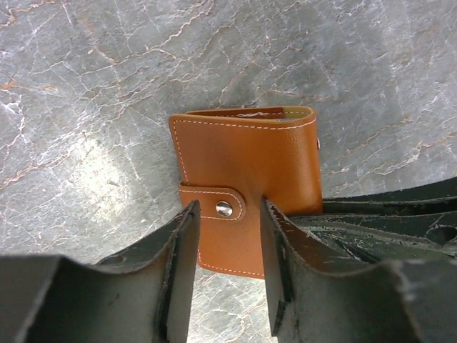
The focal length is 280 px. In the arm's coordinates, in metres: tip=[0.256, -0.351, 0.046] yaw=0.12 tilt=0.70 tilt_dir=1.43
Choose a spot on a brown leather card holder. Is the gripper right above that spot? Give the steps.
Brown leather card holder: pixel (241, 156)
Spot straight below the gripper: (228, 208)
Error right in the picture ≈ 0.004 m
Error up in the picture ≈ 0.029 m
Picture right, in the arm's axes = (cos(yaw), sin(yaw)) = (cos(0.12), sin(0.12)) = (0.993, 0.120)
Picture up, in the arm's axes = (-sin(yaw), cos(yaw)) = (-0.120, 0.993)
Move = error right × picture right + error up × picture up = 0.004 × (0.993, 0.120) + 0.029 × (-0.120, 0.993) = (0.000, 0.029) m
Goal = tip + move = (0.256, -0.351) + (0.000, 0.029) = (0.256, -0.322) m
Distance to move = √(0.000² + 0.029²) = 0.029 m
Lined up (within 0.02 m)? 0.029 ≥ 0.02, so no
